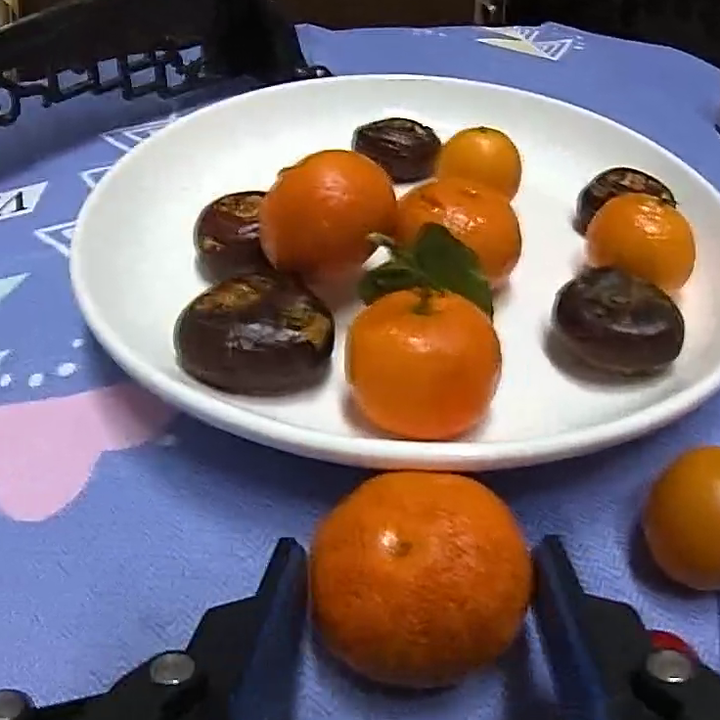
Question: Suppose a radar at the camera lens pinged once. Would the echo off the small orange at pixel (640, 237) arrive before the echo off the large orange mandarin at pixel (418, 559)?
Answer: no

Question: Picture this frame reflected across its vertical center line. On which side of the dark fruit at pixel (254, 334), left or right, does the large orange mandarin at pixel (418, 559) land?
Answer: left

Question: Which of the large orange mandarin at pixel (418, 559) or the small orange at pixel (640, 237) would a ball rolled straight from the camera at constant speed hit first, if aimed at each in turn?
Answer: the large orange mandarin

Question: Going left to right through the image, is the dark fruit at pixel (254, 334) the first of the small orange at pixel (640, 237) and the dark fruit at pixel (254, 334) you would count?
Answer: yes

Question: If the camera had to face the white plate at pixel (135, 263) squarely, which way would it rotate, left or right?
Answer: left

